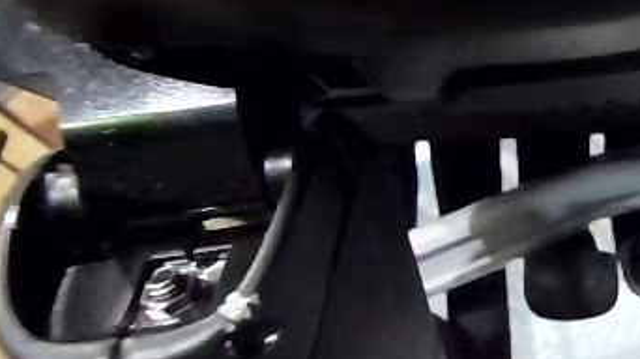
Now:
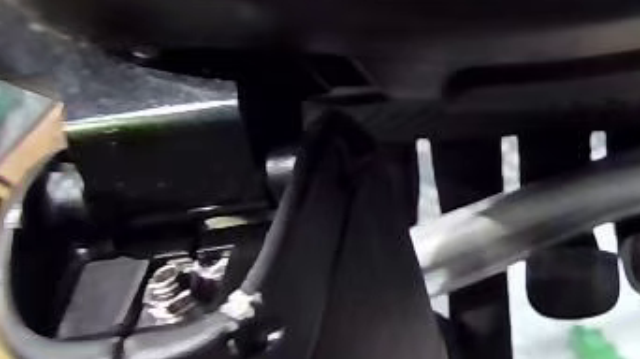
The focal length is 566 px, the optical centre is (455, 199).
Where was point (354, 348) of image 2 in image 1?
on the gripper
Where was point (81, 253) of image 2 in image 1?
on the gripper
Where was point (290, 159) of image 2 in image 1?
on the gripper
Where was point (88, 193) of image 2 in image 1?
on the gripper
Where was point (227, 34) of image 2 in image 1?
on the gripper
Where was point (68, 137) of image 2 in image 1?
on the gripper
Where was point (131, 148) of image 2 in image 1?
on the gripper
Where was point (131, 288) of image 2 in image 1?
on the gripper
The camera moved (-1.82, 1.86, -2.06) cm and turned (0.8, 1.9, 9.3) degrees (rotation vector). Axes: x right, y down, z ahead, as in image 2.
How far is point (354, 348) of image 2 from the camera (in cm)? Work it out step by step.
Match in image 1: it moves with the camera, so can't triangulate
Estimated depth ≈ 6.0 cm
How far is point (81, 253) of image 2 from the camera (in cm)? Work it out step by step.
Match in image 1: it moves with the camera, so can't triangulate
Estimated depth ≈ 5.9 cm
